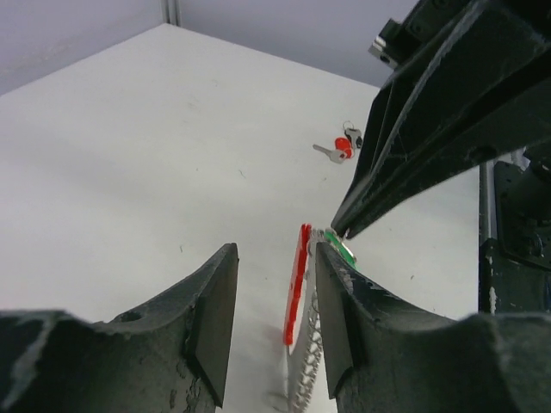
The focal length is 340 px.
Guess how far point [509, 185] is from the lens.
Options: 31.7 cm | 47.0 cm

47.0 cm

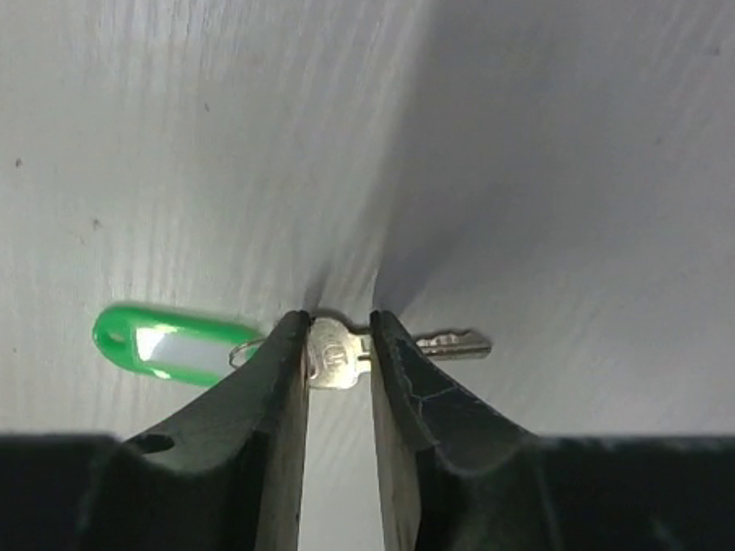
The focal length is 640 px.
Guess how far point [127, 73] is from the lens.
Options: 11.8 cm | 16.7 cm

11.8 cm

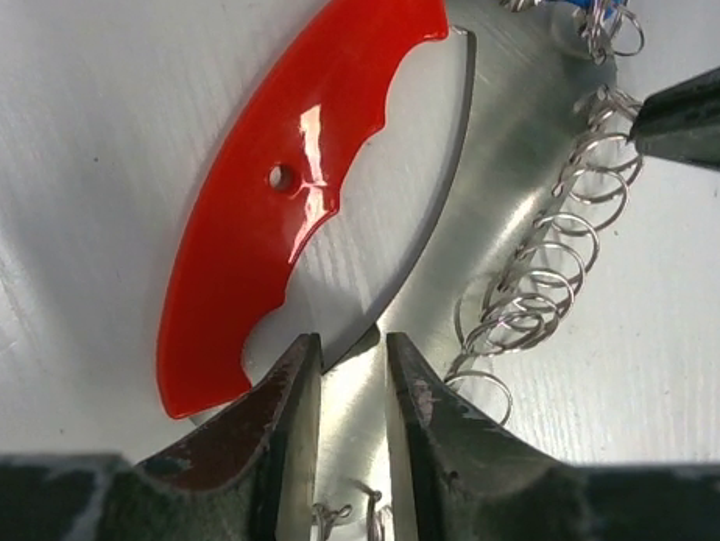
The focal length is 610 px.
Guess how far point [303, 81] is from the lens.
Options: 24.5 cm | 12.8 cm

12.8 cm

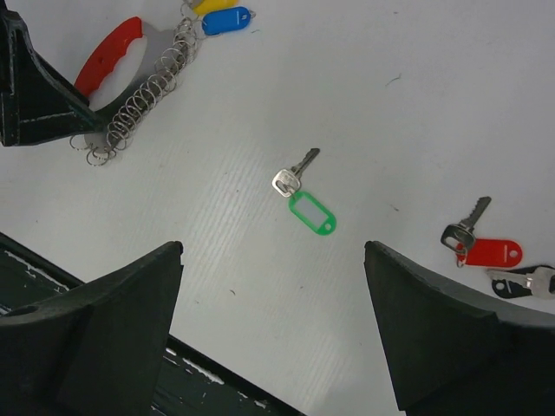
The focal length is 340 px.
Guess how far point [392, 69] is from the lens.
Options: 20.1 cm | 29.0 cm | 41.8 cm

29.0 cm

